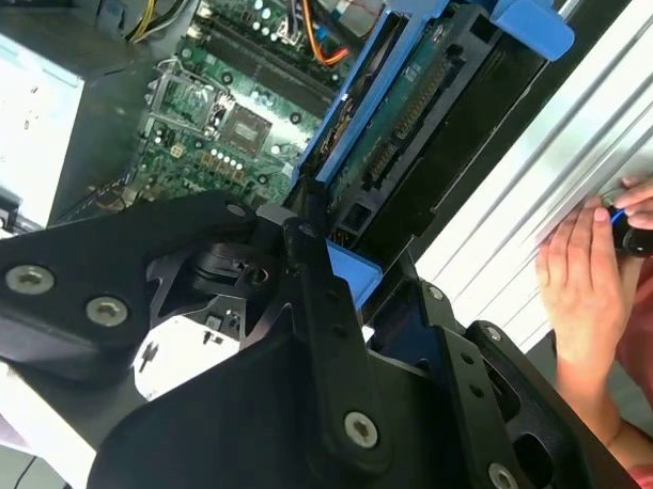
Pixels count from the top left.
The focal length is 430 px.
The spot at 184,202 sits 10.0 cm from the camera.
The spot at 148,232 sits 8.5 cm from the camera.
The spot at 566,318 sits 49.2 cm from the camera.
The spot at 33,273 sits 6.5 cm from the camera.
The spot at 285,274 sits 10.3 cm from the camera.
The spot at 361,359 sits 7.7 cm from the camera.
